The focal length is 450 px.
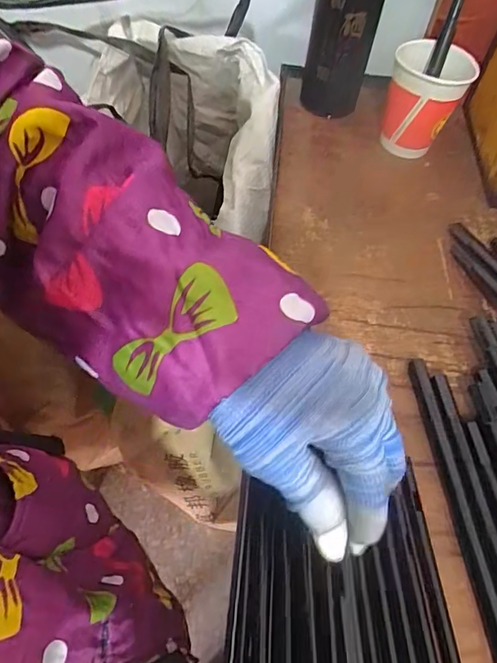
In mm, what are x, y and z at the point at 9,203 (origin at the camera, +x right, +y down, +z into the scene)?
(-125, -67, 235)

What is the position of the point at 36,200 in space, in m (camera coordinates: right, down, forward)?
(-0.104, -0.064, 0.221)

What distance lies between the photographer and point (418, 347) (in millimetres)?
343

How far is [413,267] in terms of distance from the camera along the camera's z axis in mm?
386

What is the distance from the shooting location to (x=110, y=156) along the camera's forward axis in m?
0.221

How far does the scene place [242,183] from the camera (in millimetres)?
444

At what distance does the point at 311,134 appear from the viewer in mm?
482

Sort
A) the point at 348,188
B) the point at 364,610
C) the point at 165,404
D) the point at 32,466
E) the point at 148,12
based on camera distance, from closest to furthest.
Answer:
the point at 165,404 → the point at 364,610 → the point at 32,466 → the point at 348,188 → the point at 148,12

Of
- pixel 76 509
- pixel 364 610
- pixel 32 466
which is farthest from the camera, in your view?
pixel 76 509

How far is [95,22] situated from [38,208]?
42.6 cm

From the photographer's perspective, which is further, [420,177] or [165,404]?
[420,177]

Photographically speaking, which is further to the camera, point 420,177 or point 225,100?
point 225,100

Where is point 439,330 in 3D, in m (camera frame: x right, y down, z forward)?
(0.151, -0.001, 0.354)

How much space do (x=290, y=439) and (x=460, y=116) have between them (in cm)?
51.4

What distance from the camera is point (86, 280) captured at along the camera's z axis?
204 mm

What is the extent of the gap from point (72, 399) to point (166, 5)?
456 mm

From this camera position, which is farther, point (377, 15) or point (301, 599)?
point (377, 15)

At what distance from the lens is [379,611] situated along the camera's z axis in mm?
240

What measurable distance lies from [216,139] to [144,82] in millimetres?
107

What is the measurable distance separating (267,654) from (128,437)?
345 millimetres

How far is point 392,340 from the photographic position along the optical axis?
34.4 centimetres

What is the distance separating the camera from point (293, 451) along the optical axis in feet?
0.605

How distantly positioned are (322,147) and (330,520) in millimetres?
387
